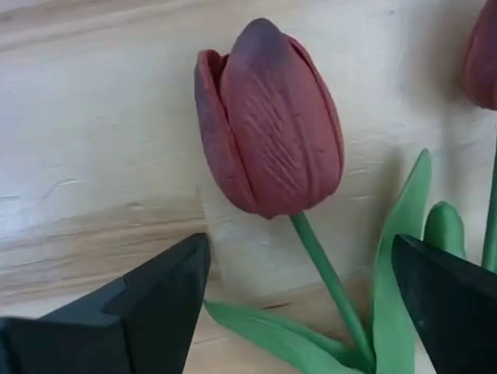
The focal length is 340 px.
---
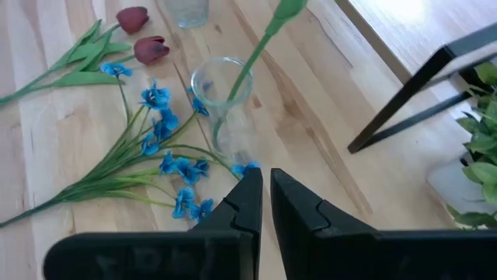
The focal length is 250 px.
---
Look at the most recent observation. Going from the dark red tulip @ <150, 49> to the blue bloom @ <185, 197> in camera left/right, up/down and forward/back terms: 2.6 inches right, 7.3 inches down and 3.0 inches back.
